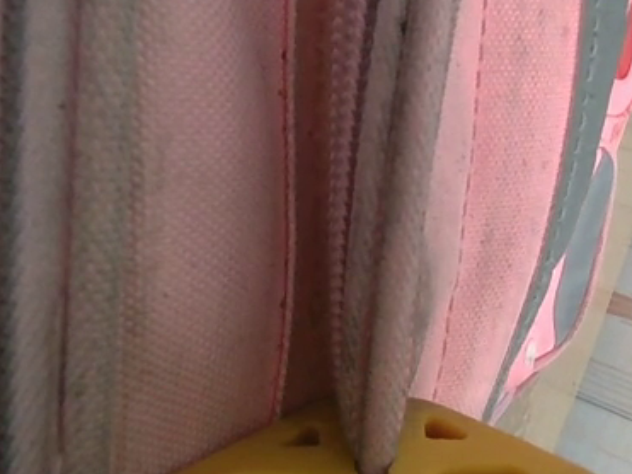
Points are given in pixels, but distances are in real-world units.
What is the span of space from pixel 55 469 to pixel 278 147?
36 millimetres

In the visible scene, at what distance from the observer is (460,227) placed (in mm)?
87

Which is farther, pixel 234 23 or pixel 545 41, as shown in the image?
pixel 545 41

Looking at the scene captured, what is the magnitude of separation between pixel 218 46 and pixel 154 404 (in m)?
0.035

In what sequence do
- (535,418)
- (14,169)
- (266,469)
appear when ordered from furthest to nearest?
(535,418), (266,469), (14,169)

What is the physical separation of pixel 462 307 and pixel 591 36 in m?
0.042

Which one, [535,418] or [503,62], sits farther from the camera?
[535,418]

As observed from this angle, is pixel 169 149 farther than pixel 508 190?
No

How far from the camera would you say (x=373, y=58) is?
2.40 inches

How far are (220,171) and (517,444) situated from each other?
4.7 cm

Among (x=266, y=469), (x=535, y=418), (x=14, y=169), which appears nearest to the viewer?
(x=14, y=169)

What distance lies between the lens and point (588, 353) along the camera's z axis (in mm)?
700

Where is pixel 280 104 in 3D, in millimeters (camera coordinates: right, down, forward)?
(-4, -13, 67)

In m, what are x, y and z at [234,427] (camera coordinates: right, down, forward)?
(-0.009, 0.021, 0.075)

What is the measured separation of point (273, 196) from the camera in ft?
0.232

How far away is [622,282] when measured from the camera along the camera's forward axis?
2.519 feet

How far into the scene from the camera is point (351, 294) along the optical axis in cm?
6.7

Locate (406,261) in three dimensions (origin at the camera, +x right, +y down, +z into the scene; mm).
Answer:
(9, 2, 65)

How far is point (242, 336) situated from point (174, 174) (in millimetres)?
20

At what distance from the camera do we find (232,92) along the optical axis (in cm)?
6.4

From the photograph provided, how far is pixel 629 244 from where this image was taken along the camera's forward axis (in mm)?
725

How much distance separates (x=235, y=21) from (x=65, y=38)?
0.016 metres

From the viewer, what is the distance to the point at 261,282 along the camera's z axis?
72 mm
